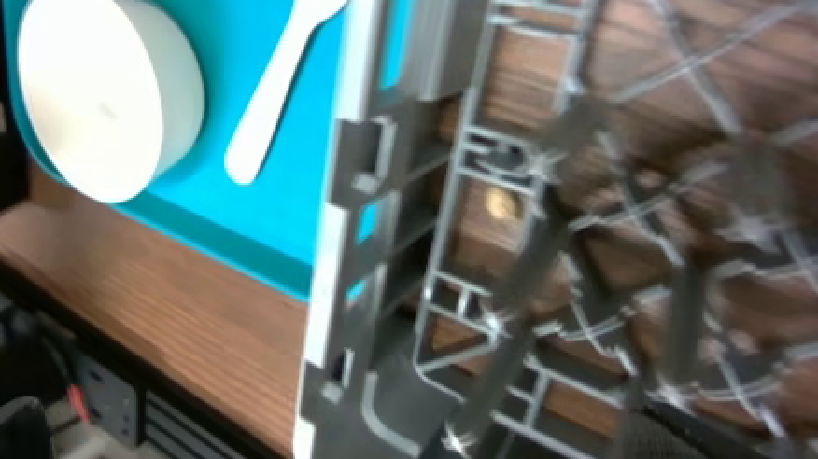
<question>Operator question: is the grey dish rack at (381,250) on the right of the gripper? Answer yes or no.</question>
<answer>yes</answer>
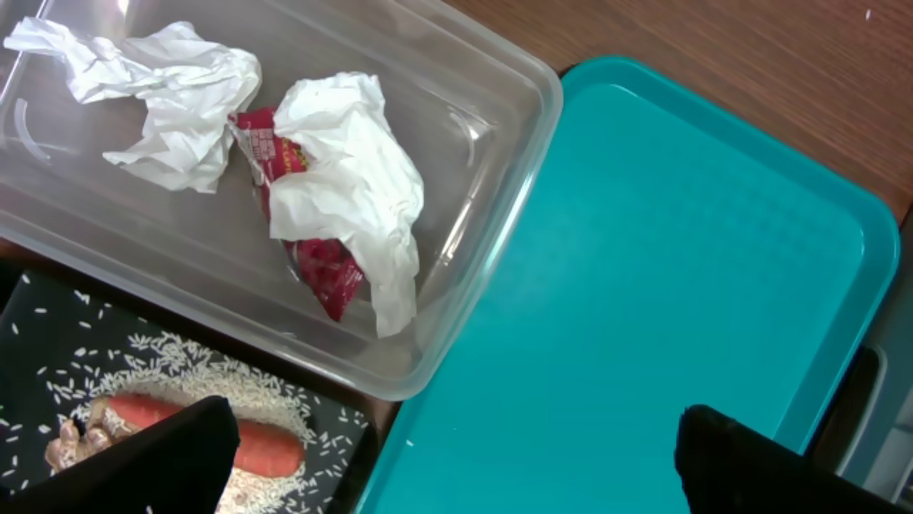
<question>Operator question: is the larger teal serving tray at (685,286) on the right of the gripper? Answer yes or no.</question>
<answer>yes</answer>
